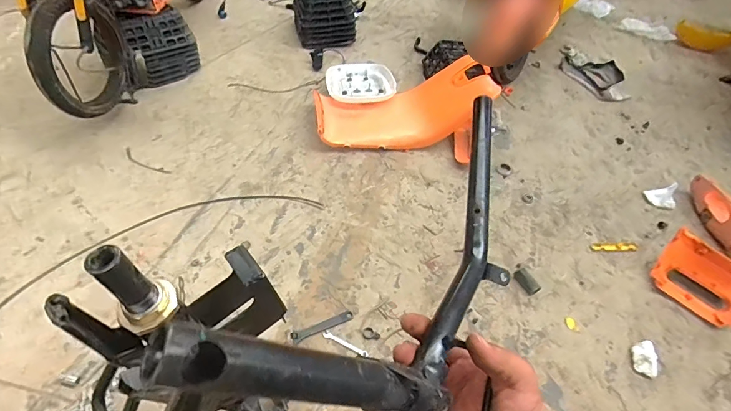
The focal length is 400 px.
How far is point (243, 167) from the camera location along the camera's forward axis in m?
1.317

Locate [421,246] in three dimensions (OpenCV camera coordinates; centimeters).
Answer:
(16.0, 11.9, 115.7)

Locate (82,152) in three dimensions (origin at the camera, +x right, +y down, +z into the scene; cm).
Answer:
(-90.7, -16.9, 128.8)

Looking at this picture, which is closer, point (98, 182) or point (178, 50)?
point (98, 182)

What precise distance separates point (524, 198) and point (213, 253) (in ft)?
3.195

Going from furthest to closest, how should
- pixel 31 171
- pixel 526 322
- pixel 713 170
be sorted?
pixel 713 170 > pixel 31 171 > pixel 526 322

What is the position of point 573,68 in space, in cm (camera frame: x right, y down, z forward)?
(96.5, -63.5, 186.9)

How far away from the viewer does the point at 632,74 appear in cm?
185.3

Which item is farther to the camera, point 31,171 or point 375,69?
point 375,69

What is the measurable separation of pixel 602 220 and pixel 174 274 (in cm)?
128.4

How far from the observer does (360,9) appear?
81.71 inches

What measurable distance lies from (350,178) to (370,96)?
36.8 cm

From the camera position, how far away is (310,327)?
0.975 m

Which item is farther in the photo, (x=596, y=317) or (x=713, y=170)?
(x=713, y=170)

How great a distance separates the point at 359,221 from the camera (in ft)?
3.972

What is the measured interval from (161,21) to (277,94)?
19.02 inches

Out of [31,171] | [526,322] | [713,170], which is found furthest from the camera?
[713,170]

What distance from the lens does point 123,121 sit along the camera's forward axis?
1.414 meters

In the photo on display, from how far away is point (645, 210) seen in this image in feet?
4.391

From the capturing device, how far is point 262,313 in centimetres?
44.4

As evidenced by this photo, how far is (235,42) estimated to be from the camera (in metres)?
1.841

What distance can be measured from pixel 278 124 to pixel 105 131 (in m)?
0.575

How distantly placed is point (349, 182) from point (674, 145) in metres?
1.342
